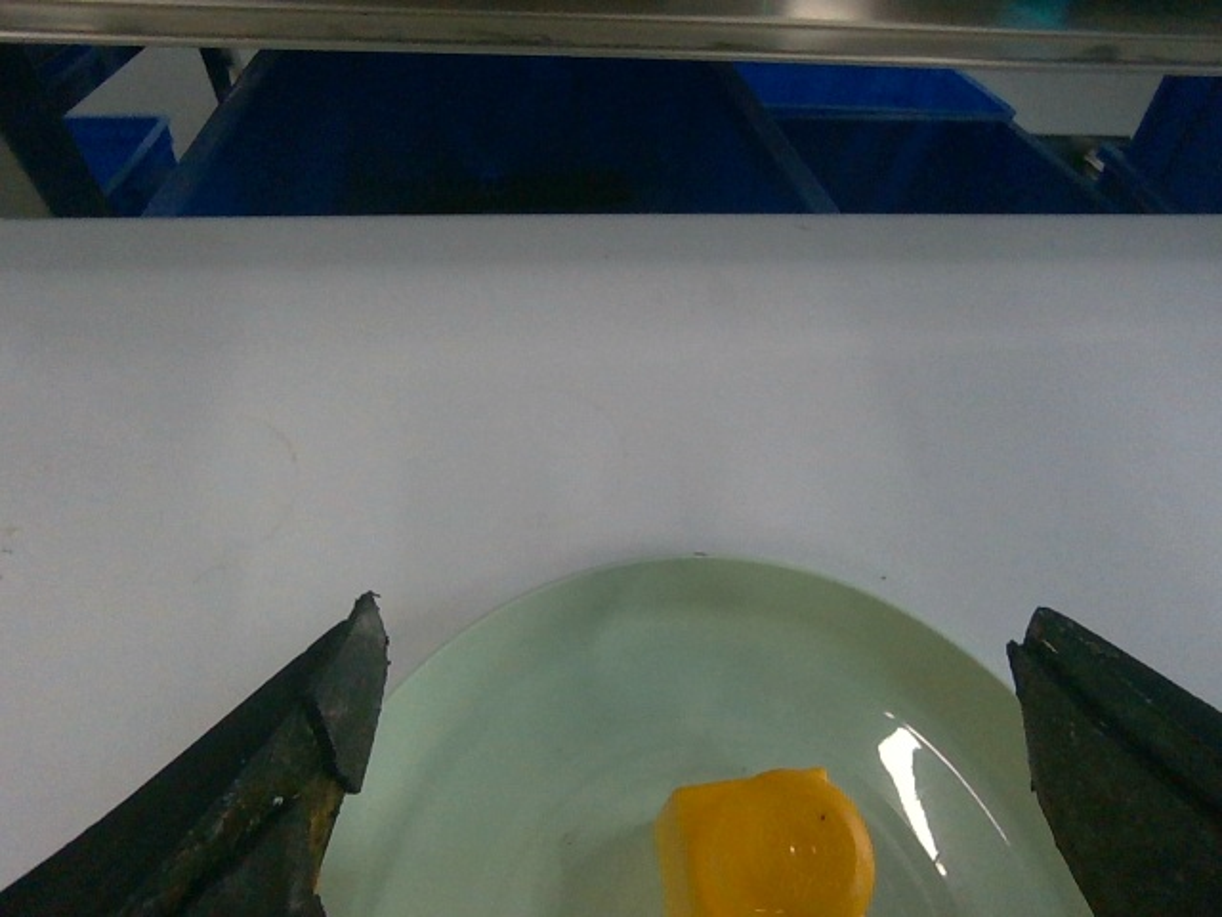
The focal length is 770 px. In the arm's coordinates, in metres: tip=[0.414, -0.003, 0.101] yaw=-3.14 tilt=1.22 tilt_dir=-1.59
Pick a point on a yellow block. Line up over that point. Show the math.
Yellow block: at (764, 870)
Where the gripper would land: (643, 838)
Gap right in the image ≈ 0.016 m
Gap up in the image ≈ -0.017 m
Image right, in the arm's axes = (cos(yaw), sin(yaw)) = (cos(-3.14), sin(-3.14)) = (-1.000, -0.002)
Image up, in the arm's axes = (-sin(yaw), cos(yaw)) = (0.002, -1.000)
Move = gap right × image right + gap up × image up = 0.016 × (-1.000, -0.002) + (-0.017) × (0.002, -1.000) = (-0.016, 0.017) m
Goal = tip + move = (0.414, -0.003) + (-0.016, 0.017) = (0.398, 0.014) m
Length of the move = √((-0.016)² + 0.017²) = 0.023 m
Lined up to begin with (within 0.02 m)? 0.023 ≥ 0.02, so no
